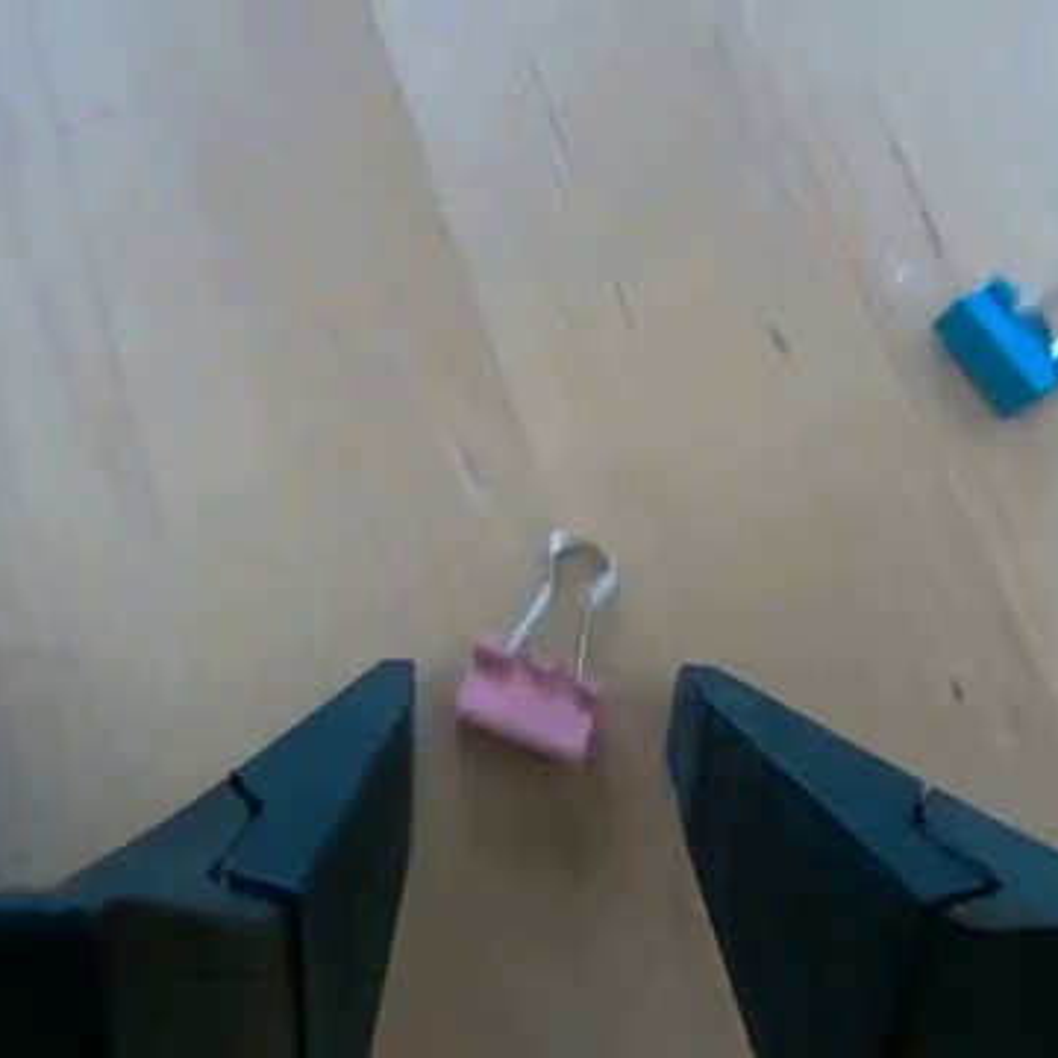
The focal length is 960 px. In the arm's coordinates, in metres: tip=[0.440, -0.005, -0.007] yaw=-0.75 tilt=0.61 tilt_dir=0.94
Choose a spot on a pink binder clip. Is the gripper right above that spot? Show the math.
Pink binder clip: at (530, 700)
Going straight down, the gripper lands at: (552, 706)
Offset right in the picture ≈ -0.003 m
Offset up in the picture ≈ 0.000 m
Picture right, in the arm's axes = (cos(yaw), sin(yaw)) = (cos(-0.75), sin(-0.75)) = (0.732, -0.682)
Picture up, in the arm's axes = (-sin(yaw), cos(yaw)) = (0.682, 0.732)
Move = offset right × picture right + offset up × picture up = -0.003 × (0.732, -0.682) + 0.000 × (0.682, 0.732) = (-0.002, 0.002) m
New position = tip + move = (0.440, -0.005) + (-0.002, 0.002) = (0.438, -0.003) m
Distance to move = √((-0.002)² + 0.002²) = 0.003 m
Lined up (within 0.02 m)? 0.003 < 0.02, so yes
